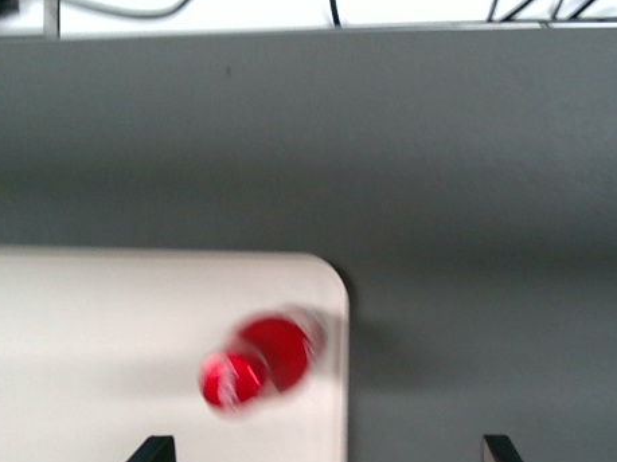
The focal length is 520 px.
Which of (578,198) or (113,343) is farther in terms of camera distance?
(113,343)

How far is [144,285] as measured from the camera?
41.8cm

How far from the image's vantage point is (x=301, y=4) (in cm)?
43.4

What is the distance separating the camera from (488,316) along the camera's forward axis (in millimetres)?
389

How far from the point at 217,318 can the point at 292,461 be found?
0.412 ft

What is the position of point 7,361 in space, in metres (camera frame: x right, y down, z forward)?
(-0.237, 0.105, 0.423)

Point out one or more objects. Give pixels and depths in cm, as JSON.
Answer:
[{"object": "bottle", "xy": [256, 361], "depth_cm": 29.6}]

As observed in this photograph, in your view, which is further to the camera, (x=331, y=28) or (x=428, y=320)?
(x=331, y=28)

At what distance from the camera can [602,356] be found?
0.376 meters

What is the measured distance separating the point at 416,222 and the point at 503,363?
129 millimetres

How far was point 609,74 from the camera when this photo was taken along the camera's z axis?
39.8cm

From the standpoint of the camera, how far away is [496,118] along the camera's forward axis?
40.4 cm

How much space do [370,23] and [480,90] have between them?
104 mm

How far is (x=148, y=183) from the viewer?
427mm

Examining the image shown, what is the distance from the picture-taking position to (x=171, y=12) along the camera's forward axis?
1.460 feet

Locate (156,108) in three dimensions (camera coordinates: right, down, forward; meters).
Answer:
(-0.120, -0.097, 0.432)
